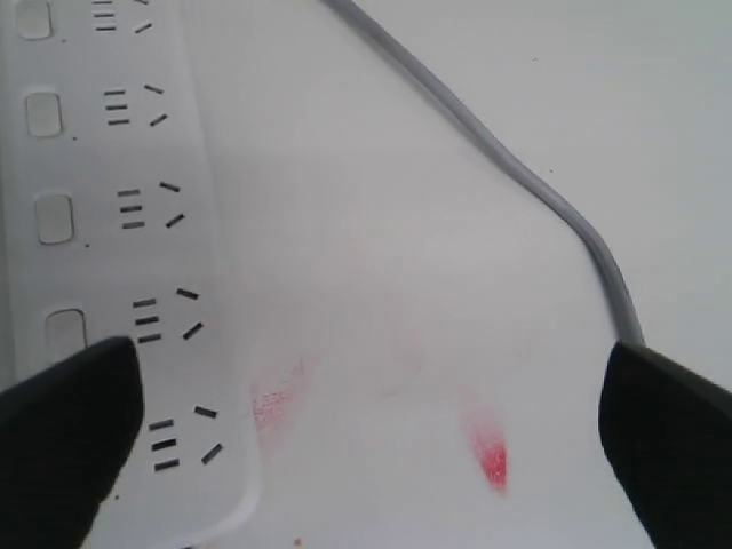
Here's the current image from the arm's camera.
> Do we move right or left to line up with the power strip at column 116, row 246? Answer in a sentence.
In the photo, the power strip at column 116, row 246 is found to the left of the gripper.
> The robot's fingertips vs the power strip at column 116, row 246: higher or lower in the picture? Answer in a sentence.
In the picture, the robot's fingertips appear lower than the power strip at column 116, row 246.
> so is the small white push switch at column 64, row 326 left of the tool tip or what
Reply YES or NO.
YES
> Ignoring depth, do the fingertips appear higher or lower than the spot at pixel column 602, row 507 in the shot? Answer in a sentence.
The fingertips are higher in the shot.
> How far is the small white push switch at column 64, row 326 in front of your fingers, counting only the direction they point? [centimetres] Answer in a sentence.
Counting only the direction the gripper points, the small white push switch at column 64, row 326 is ahead of the jaw tips by 7.4 cm.
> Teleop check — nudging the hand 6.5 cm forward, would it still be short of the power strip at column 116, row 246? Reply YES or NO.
YES
